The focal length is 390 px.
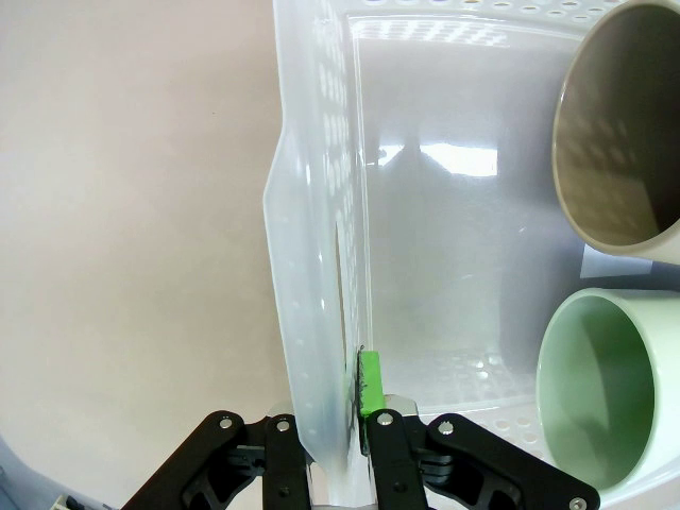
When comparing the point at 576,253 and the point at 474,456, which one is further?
the point at 576,253

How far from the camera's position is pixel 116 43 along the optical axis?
0.147 metres

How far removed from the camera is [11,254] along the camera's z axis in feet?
0.660

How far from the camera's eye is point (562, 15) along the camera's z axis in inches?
5.24

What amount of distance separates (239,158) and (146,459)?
0.808 feet

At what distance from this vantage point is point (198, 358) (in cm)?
20.6

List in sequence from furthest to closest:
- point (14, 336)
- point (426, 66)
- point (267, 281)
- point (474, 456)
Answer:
point (14, 336) > point (267, 281) > point (426, 66) > point (474, 456)

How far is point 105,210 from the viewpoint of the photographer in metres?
0.181

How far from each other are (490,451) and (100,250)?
0.690ft

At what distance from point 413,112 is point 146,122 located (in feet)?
0.417

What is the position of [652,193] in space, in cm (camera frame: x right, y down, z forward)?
(15.6, -3.3, 14.4)

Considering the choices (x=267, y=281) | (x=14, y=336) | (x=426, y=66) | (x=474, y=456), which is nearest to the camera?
(x=474, y=456)

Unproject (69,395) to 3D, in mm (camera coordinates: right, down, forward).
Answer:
(-214, 107, 239)

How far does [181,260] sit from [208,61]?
99mm

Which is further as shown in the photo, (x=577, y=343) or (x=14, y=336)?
(x=14, y=336)

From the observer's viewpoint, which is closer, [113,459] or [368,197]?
[368,197]

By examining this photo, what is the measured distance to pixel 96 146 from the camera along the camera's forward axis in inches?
6.64

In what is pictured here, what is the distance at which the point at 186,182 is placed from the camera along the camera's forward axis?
17.1cm

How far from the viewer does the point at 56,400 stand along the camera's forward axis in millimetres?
245

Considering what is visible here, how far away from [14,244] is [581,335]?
354 mm

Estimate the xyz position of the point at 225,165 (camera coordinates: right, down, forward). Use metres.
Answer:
(-0.051, -0.043, 0.166)

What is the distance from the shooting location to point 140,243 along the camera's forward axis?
185 millimetres

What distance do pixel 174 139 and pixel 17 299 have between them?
0.191 metres
